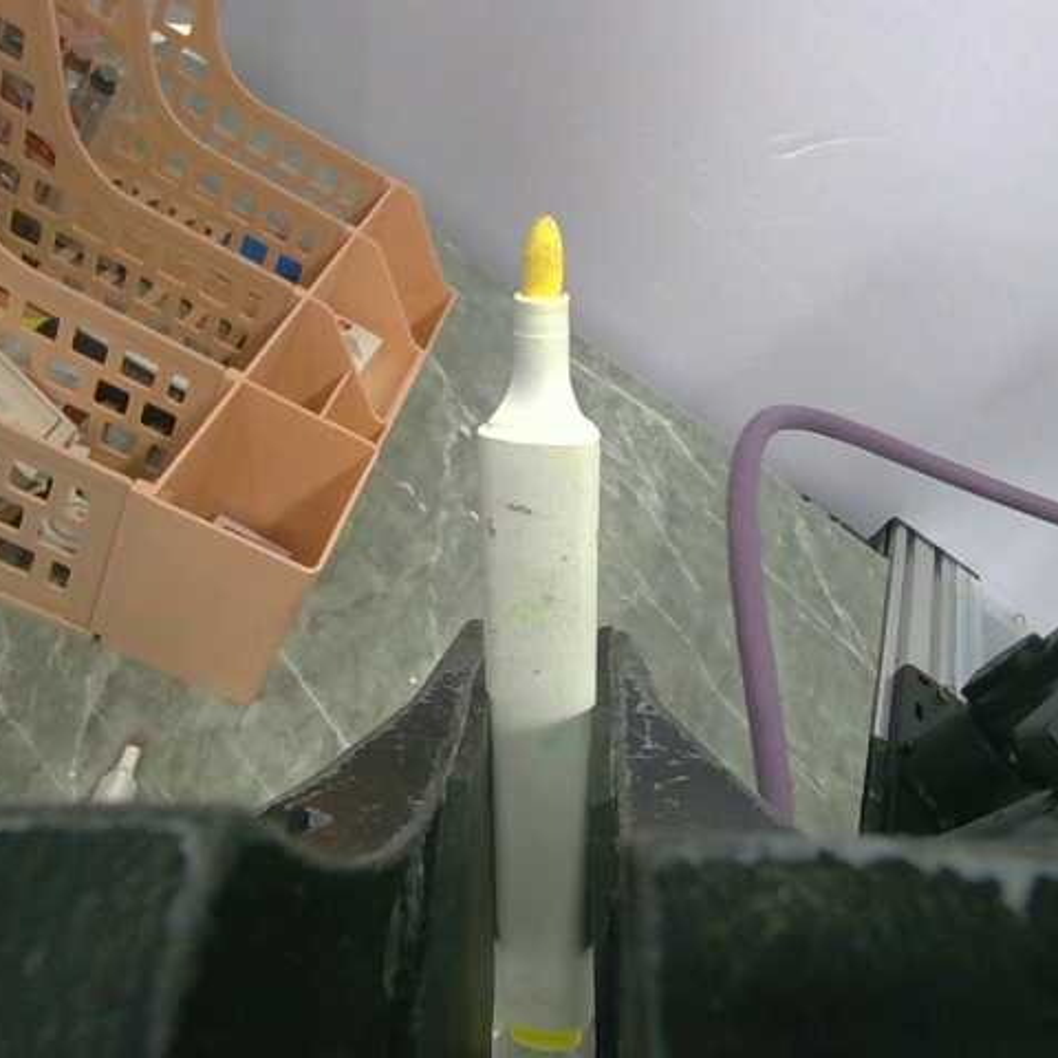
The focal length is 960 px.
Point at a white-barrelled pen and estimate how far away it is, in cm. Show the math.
Pixel: (541, 441)
Edges: (486, 634), (596, 634)
Span in the image = 596 - 486 = 110 px
Physical span ~ 1.2 cm
Distance = focal length * physical span / span in the image = 960 * 1.2 / 110 = 10.5 cm
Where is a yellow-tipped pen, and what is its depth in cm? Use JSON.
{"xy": [541, 276], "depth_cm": 9.7}
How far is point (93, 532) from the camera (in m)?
0.340
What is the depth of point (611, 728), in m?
0.100
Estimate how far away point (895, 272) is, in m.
0.719
